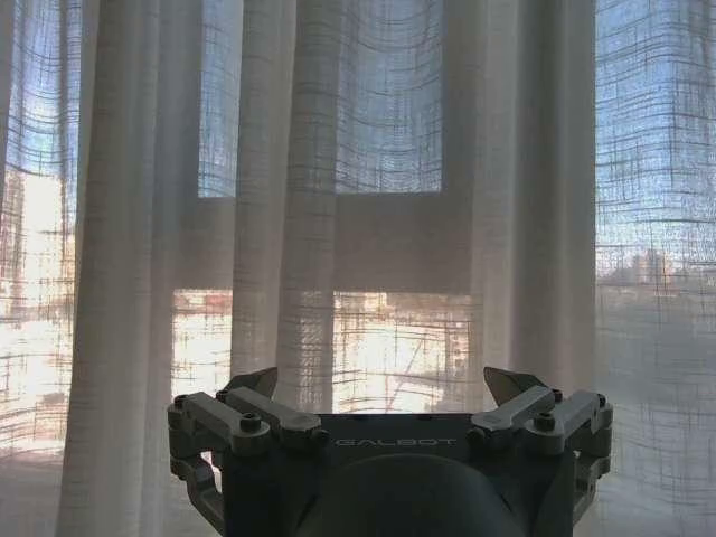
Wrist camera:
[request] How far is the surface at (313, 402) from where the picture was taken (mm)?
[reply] 507 mm.
